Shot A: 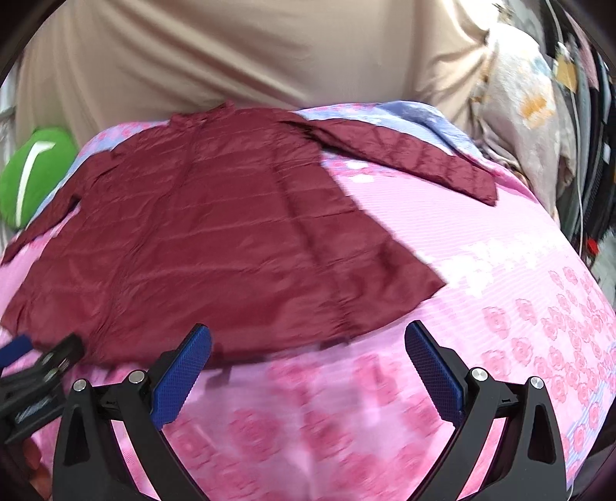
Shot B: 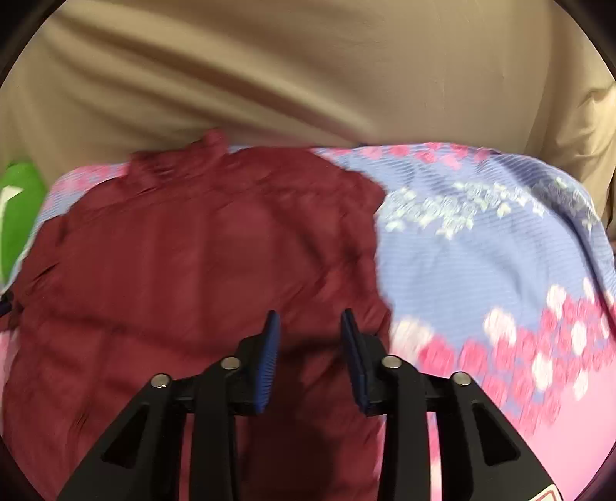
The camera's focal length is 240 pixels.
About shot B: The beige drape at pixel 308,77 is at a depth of 0.218 metres.
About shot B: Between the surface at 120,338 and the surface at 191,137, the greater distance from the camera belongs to the surface at 191,137.
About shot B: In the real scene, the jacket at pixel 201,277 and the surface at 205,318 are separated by 0.033 metres, point to point.
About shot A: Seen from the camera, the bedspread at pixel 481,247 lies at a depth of 0.239 metres.
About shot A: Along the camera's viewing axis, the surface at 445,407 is 0.063 metres out.
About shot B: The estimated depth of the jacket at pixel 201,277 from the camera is 0.176 metres.
